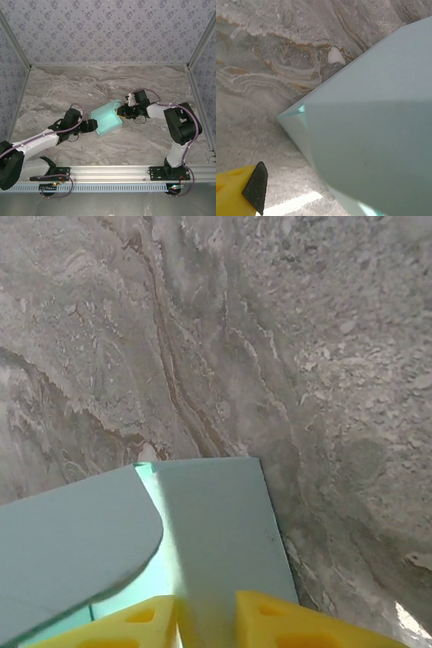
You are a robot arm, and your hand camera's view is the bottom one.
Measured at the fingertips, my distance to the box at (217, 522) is 2.2 centimeters.
